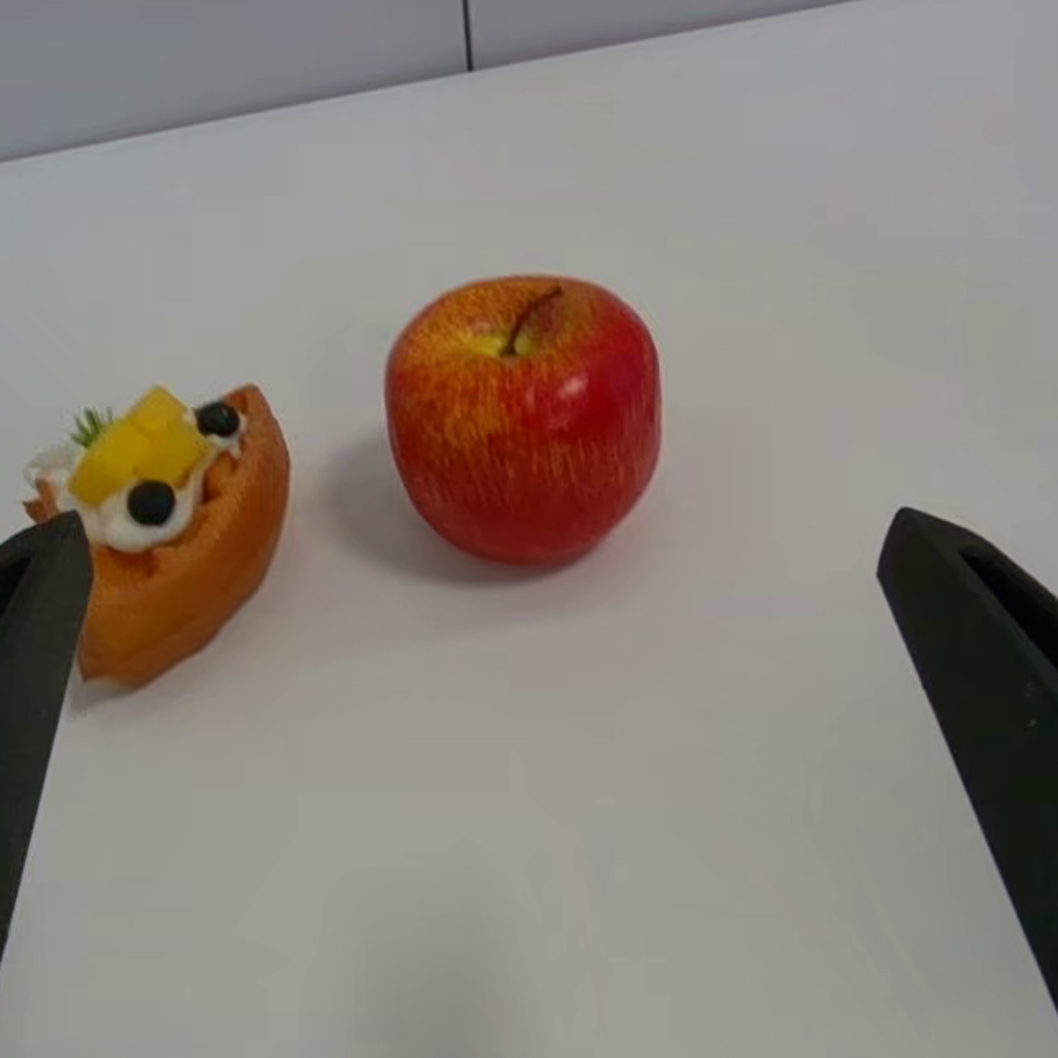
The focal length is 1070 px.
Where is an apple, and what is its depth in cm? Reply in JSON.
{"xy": [521, 417], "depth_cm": 27.2}
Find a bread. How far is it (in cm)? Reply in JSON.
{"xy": [168, 526], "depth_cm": 29.0}
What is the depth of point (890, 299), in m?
0.394
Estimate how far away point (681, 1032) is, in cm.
22.0
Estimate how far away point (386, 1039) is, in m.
0.227
